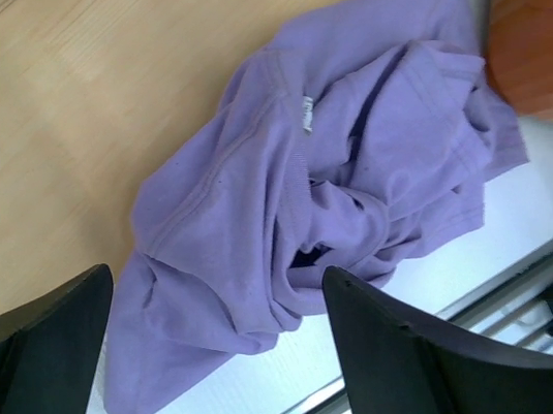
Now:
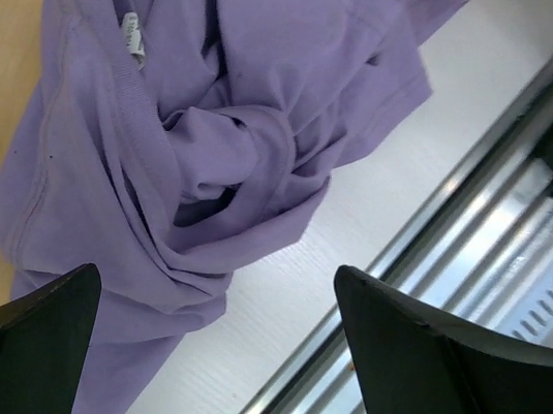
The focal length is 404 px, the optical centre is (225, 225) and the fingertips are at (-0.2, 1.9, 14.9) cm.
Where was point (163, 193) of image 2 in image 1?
[296, 240]
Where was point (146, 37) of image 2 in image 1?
[312, 118]
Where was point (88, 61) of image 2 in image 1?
[283, 127]
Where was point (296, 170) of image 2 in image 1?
[377, 253]
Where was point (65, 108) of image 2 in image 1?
[251, 153]
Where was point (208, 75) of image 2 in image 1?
[342, 160]
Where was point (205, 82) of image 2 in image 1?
[337, 163]
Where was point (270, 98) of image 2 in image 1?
[381, 193]
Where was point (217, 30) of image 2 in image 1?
[361, 131]
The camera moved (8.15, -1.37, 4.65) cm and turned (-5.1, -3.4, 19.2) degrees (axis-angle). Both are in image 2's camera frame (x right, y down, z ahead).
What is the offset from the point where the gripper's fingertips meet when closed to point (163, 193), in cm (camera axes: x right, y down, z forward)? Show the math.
In image 1: (296, 240)
Lens distortion: small
With the camera's turn undone = (296, 240) rotated by (5.1, 3.4, -19.2) degrees = (316, 176)
Shift in x = 316 − 163 = 153 px
Pixels from centre = 316 − 225 = 91 px
Depth = (focal length × move right − pixels from centre × move ahead) / shift = (404 × 8.15 − 91 × 4.65) / 153 = (3292.6 − 423.15) / 153 = 2869.45 / 153 = 18.8 cm
Right of the camera = (x − centre x) × depth / focal length = (163 − 225) × 18.8 / 404 = -2.9 cm
Down from the camera = (y − centre y) × depth / focal length = (193 − 225) × 18.8 / 404 = -1.5 cm
From the fingertips = (right, down, depth) − fingertips = (-2.9, -1.5, 18.8) − (-0.2, 1.9, 14.9) = (-2.7, -3.4, 3.9) cm
Between the fingers? no
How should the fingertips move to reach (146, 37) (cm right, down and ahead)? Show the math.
In image 1: (312, 118)
Lens distortion: small
With the camera's turn undone = (312, 118) rotated by (5.1, 3.4, -19.2) degrees = (292, 49)
Shift in x = 292 − 146 = 146 px
Pixels from centre = 292 − 225 = 67 px
Depth = (focal length × move right − pixels from centre × move ahead) / shift = (404 × 8.15 − 67 × 4.65) / 146 = (3292.6 − 311.55) / 146 = 2981.05 / 146 = 20.4 cm
Right of the camera ≈ -4.1 cm
Down from the camera ≈ -9.6 cm
From the fingertips = (right, down, depth) − fingertips = (-4.1, -9.6, 20.4) − (-0.2, 1.9, 14.9) = (-3.9, -11.5, 5.5) cm
Between the fingers? no
